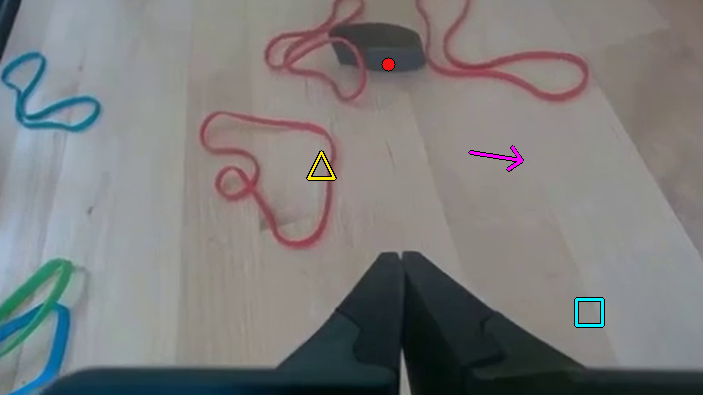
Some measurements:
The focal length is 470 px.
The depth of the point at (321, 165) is 10 inches.
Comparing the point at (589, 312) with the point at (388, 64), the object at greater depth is the point at (388, 64).
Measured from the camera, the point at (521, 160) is 9 inches away.
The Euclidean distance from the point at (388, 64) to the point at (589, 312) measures 7 inches.
